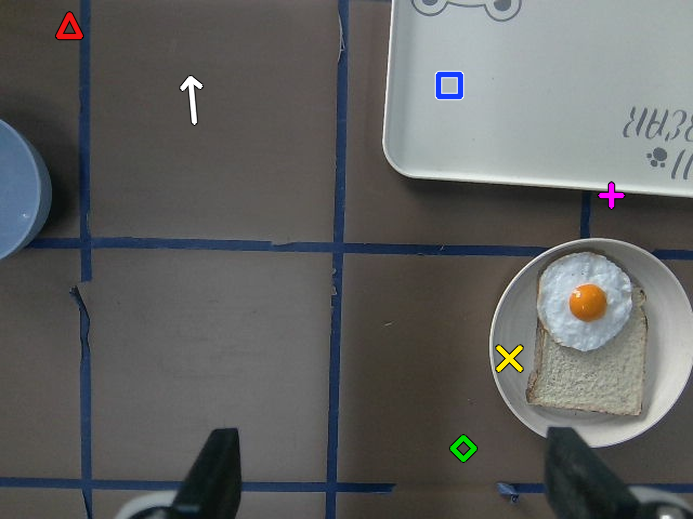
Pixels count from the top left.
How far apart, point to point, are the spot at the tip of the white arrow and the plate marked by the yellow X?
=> Around 40.2 cm.
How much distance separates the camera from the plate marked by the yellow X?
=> Around 48.2 cm.
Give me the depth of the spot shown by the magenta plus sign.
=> Around 48.6 cm.
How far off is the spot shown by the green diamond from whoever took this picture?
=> Around 49.6 cm.
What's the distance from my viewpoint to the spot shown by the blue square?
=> Around 47.5 cm.
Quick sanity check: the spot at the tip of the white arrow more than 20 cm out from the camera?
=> Yes.
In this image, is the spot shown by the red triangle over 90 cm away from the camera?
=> No.
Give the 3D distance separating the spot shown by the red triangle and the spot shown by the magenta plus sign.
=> Around 53.6 cm.
